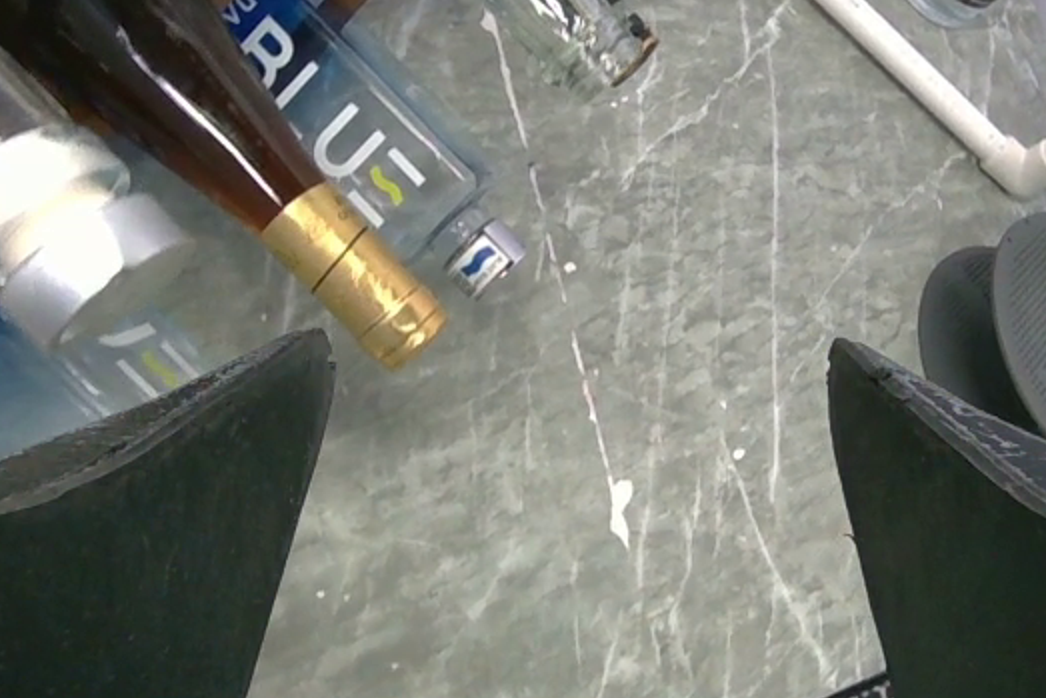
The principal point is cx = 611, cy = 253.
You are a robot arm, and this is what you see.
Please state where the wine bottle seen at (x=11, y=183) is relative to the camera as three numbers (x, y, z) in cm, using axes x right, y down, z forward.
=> (-10.7, -1.3, 15.2)
